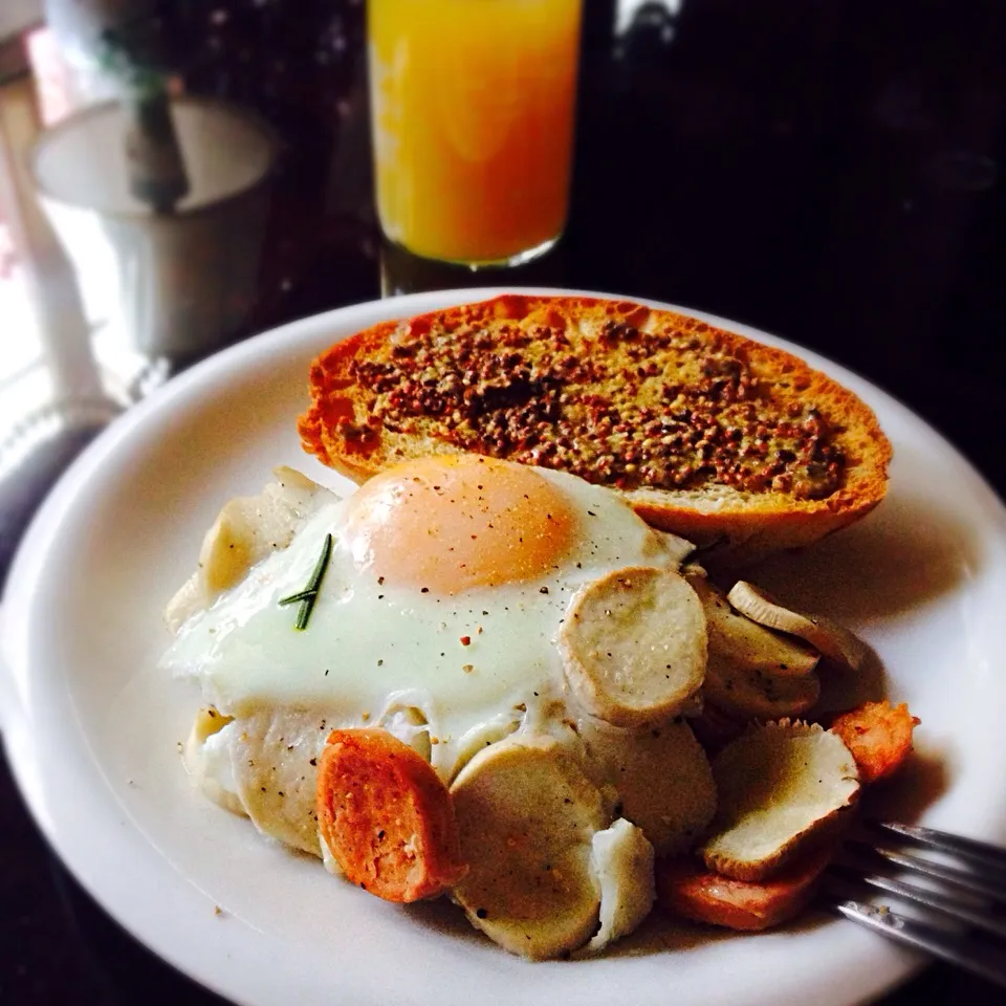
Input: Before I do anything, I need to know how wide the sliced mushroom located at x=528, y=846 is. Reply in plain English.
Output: The span of the sliced mushroom located at x=528, y=846 from edge to edge is 2.7 cm.
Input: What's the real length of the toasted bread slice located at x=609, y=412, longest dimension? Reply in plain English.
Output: The object referred to as the toasted bread slice located at x=609, y=412 is roughly 13.4 cm long.
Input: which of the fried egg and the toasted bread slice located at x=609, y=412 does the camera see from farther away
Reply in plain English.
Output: Of the fried egg and the toasted bread slice located at x=609, y=412, the one farther from the camera is the toasted bread slice.
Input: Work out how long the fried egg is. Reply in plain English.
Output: The maximum extent of the fried egg is roughly 10.5 cm.
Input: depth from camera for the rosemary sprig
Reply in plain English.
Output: The camera sees the rosemary sprig at a depth of 32.8 cm.
